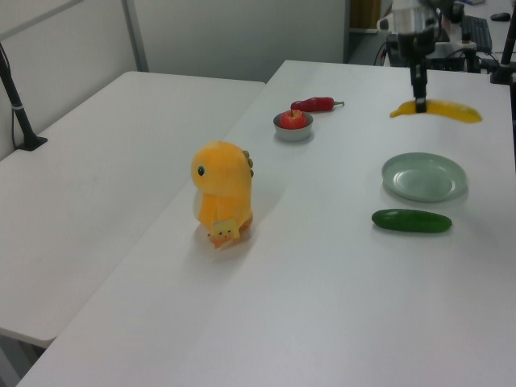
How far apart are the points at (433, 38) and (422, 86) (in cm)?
10.2
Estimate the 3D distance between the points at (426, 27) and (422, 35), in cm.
1.8
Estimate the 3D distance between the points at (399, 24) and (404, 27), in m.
0.013
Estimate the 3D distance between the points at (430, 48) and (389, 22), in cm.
10.4
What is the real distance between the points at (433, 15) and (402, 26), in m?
0.063
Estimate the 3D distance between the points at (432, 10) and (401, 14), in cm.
6.2
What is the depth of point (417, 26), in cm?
101.1
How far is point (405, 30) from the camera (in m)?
1.024
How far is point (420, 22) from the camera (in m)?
1.008
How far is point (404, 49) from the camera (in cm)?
105.5
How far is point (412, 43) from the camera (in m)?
1.037
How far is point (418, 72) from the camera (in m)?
1.044
